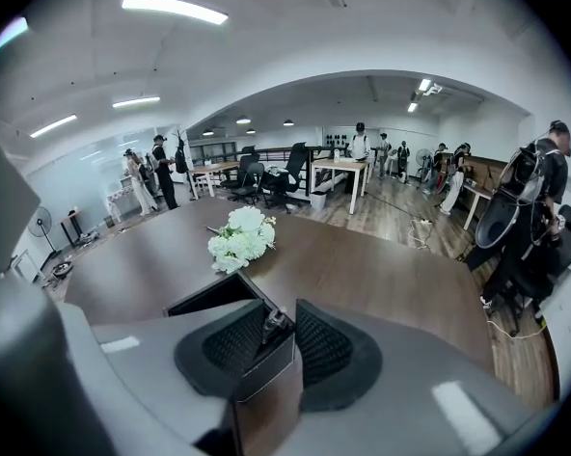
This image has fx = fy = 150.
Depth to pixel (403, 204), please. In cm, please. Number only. 241.1
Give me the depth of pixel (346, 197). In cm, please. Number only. 283.5
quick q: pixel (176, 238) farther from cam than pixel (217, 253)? Yes
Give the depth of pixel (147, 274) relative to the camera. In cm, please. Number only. 26.8
